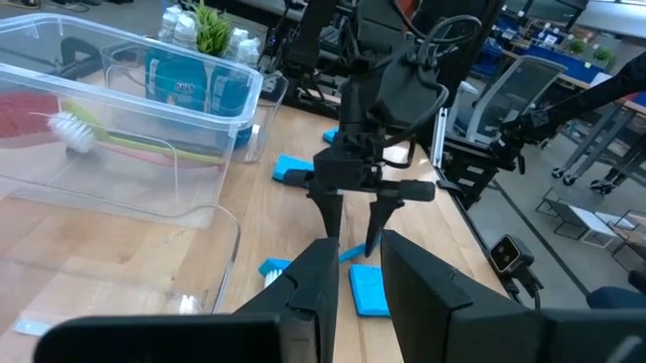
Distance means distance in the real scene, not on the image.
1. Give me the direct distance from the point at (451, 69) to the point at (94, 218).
Roughly 73.6 centimetres in a straight line.
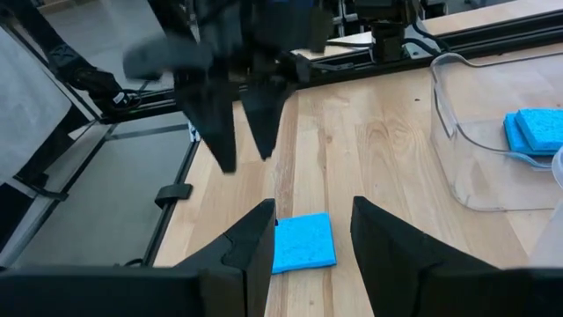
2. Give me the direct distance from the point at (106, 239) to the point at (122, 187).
Roughly 39.6 centimetres in a straight line.
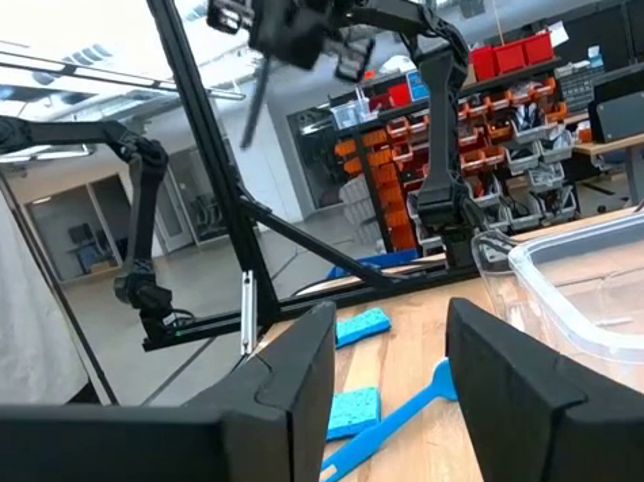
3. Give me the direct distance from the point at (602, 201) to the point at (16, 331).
Roughly 403.7 centimetres in a straight line.
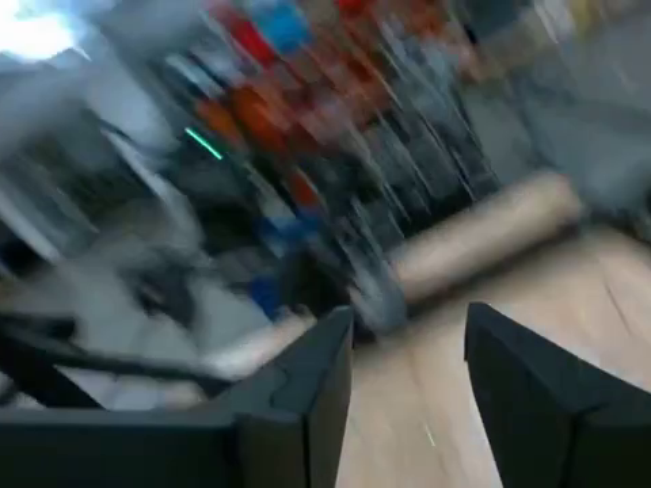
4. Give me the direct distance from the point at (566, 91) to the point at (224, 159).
Roughly 348.4 centimetres in a straight line.
